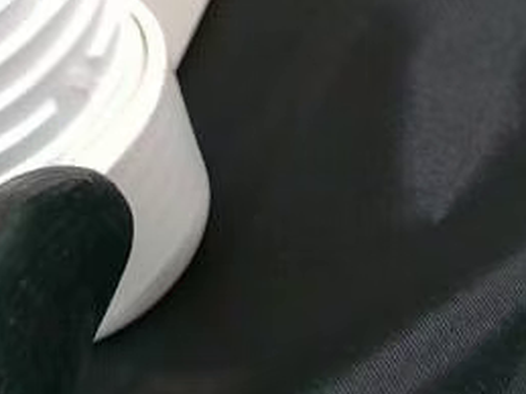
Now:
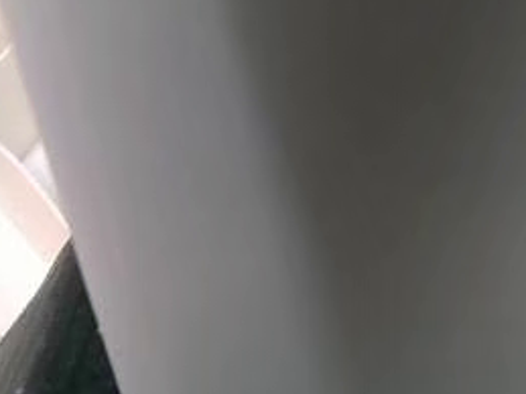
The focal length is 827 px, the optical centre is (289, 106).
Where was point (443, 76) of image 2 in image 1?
out of view
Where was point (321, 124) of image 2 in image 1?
out of view
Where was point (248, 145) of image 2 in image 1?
out of view
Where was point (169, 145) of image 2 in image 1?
out of view
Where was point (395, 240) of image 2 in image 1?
out of view
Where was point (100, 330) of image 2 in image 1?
out of view
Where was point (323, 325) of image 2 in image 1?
out of view
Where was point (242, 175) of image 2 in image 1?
out of view
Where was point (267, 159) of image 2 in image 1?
out of view
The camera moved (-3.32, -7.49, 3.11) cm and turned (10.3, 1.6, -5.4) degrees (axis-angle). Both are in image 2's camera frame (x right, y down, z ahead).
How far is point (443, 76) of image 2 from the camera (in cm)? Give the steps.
Match in image 1: out of view, so can't triangulate
Depth by eye ≈ 4.6 cm
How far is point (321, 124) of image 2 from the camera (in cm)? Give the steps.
Match in image 1: out of view, so can't triangulate
Depth by eye ≈ 4.8 cm
